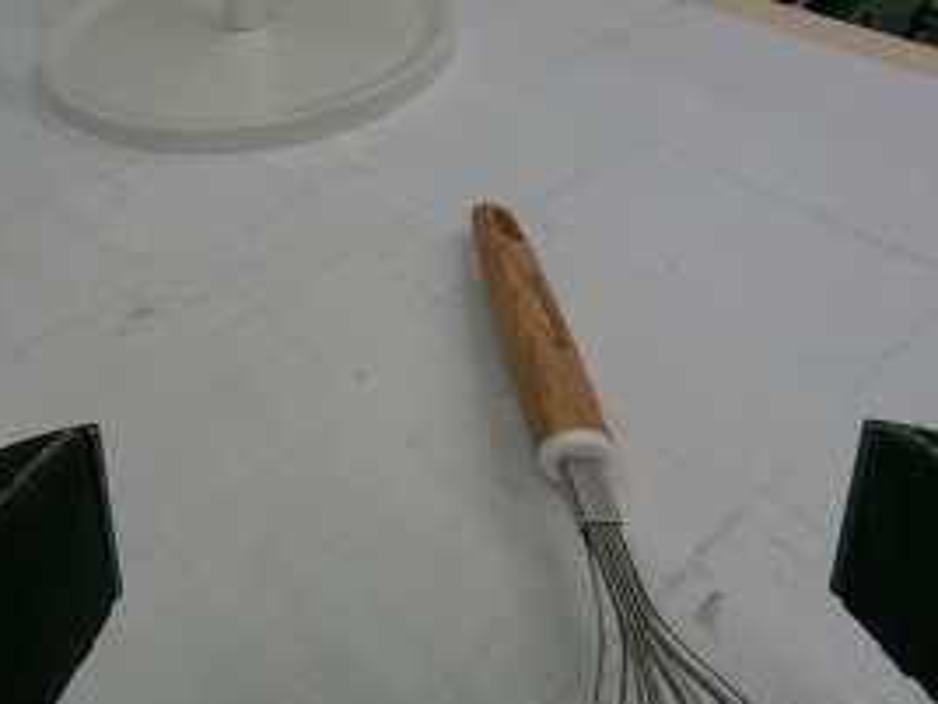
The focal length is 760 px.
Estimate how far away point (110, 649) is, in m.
0.179
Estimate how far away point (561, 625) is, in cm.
17.7
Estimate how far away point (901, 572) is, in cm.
8.4
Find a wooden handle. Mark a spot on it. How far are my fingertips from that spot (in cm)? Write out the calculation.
Where the fingertips would meet: at (450, 478), depth: about 11.2 cm
Wooden handle: at (558, 401), depth: about 19.6 cm
Ahead = object depth - fingertip depth = 19.6 - 11.2 = 8.4 cm
Right of the fingertips: about 3.5 cm
Down from the fingertips: about -1.4 cm
Total distance = sqrt(ahead^2 + right^2 + down^2) = sqrt(8.4^2 + 3.5^2 + (-1.4)^2) = 9.2 cm
